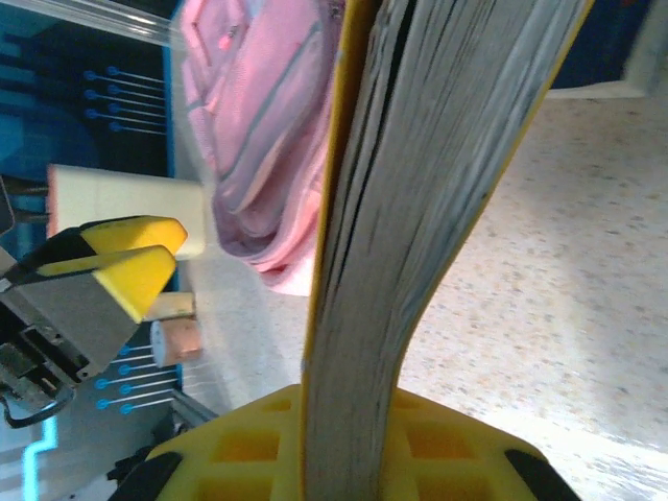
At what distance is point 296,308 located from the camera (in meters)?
0.429

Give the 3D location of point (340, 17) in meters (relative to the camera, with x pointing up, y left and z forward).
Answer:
(0.166, -0.004, 0.283)

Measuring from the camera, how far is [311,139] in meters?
0.312

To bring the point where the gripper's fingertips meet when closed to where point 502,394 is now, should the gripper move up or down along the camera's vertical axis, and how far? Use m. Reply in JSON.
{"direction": "down", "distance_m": 0.049}

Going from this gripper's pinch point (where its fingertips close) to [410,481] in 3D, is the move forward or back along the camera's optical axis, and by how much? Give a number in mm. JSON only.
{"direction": "back", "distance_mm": 38}

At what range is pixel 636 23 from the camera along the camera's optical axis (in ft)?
0.560

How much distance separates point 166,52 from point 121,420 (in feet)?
2.414

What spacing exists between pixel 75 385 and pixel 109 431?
2.118 ft

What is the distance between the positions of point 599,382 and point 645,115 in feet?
0.424

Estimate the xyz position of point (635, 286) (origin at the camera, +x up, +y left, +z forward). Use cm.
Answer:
(-1.5, -14.0, 18.9)

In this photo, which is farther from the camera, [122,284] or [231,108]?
[231,108]

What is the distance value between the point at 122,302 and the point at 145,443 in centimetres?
71.8

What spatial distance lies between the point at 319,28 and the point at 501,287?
214 mm

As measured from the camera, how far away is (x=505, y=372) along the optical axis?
242mm

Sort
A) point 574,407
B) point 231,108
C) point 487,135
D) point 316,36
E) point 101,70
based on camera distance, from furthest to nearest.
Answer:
point 101,70, point 231,108, point 316,36, point 574,407, point 487,135

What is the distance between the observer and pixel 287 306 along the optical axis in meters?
0.445

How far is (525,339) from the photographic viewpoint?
23.2 cm

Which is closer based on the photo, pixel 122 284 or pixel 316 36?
pixel 122 284

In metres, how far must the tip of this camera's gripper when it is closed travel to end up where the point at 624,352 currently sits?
0.170

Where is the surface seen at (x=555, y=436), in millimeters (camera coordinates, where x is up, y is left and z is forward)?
(-99, -119, 219)

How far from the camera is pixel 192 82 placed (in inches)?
20.74

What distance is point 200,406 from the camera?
680 millimetres

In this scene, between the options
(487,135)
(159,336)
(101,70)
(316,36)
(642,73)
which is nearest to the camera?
(487,135)

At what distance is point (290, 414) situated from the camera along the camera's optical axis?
7.5 centimetres

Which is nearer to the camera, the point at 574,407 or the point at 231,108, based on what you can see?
the point at 574,407

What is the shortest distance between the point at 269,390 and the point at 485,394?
295mm

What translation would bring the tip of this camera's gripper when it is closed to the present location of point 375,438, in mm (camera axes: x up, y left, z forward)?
(8, -4, -34)
